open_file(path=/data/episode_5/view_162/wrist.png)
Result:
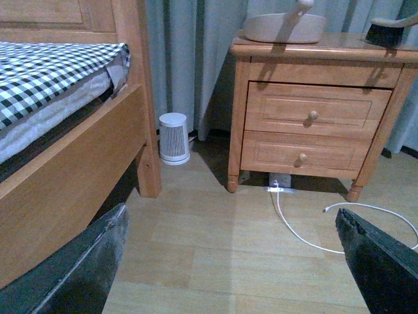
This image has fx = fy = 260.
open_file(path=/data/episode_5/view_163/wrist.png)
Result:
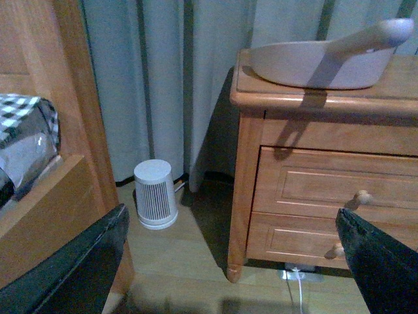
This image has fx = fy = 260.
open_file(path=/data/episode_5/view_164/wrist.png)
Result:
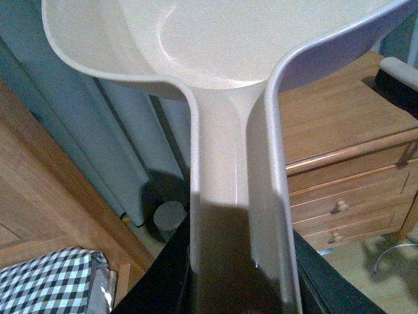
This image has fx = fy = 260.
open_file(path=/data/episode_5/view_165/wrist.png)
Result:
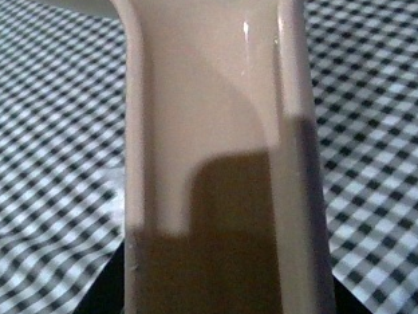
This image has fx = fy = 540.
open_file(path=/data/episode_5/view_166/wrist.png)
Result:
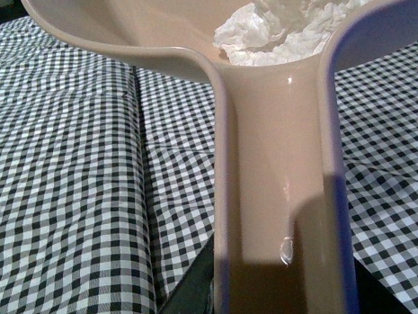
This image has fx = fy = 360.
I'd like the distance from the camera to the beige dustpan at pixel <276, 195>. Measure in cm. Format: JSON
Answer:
{"result_cm": 8.8}
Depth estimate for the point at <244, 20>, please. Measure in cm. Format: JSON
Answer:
{"result_cm": 15.9}
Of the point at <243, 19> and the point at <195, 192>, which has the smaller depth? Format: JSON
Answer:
{"result": "point at <243, 19>"}
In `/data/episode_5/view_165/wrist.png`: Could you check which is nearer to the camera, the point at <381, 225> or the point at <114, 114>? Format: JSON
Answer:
{"result": "point at <381, 225>"}
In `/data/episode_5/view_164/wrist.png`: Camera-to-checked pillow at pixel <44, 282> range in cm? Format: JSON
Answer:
{"result_cm": 45.1}
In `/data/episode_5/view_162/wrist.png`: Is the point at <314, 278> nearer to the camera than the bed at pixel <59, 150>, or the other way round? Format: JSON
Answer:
{"result": "bed at pixel <59, 150>"}
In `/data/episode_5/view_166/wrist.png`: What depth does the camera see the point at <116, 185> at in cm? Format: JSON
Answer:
{"result_cm": 51.8}
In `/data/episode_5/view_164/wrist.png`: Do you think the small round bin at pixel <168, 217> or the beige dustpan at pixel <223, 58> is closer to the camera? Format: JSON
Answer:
{"result": "beige dustpan"}
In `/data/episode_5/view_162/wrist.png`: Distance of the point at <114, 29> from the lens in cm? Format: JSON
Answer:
{"result_cm": 62.7}
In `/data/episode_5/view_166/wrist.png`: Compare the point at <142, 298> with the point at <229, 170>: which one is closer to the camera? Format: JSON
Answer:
{"result": "point at <229, 170>"}
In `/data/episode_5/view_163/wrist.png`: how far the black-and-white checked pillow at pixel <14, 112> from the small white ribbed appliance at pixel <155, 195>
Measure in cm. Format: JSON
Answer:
{"result_cm": 48.6}
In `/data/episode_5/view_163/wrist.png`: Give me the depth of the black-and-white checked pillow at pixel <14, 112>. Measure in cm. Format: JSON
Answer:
{"result_cm": 33.4}
